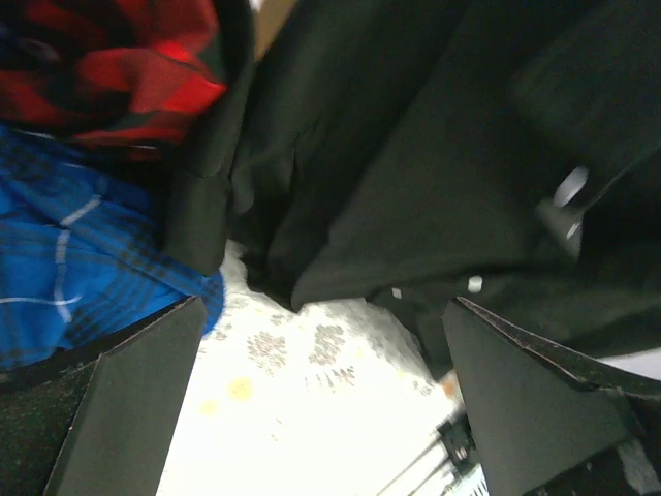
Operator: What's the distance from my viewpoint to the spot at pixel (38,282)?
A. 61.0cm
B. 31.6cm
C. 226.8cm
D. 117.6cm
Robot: B. 31.6cm
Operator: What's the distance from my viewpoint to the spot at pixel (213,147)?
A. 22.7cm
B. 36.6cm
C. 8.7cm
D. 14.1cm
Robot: A. 22.7cm
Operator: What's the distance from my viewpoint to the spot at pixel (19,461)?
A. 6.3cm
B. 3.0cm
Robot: A. 6.3cm
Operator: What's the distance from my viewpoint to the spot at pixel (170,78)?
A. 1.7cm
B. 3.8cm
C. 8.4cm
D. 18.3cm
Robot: D. 18.3cm
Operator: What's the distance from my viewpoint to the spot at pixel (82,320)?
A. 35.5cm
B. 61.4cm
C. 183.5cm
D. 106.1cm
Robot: A. 35.5cm
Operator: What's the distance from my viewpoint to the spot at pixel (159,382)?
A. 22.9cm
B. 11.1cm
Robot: B. 11.1cm
